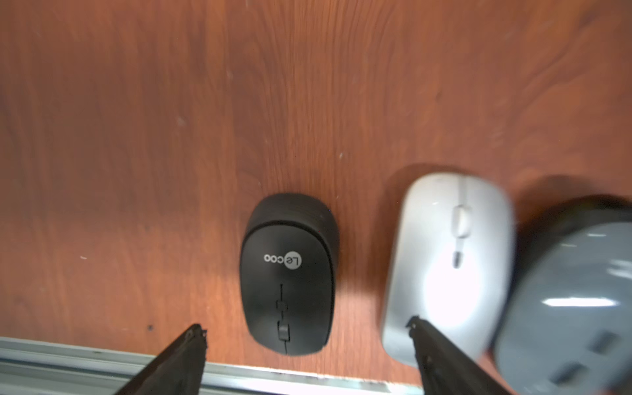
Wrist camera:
(1) How far should the end effector advance along its axis to be level with the grey mouse @ (564, 297)? Use inches.
Solution: 0.6 inches
(2) How far the fingers are from the silver mouse @ (447, 256)? Use inches.
Solution: 3.0 inches
(3) In gripper terms, how much left/right and up/down until the tool tip points at the metal rail @ (103, 355)? Use inches.
Solution: 7.2 inches to the left, 4.4 inches down
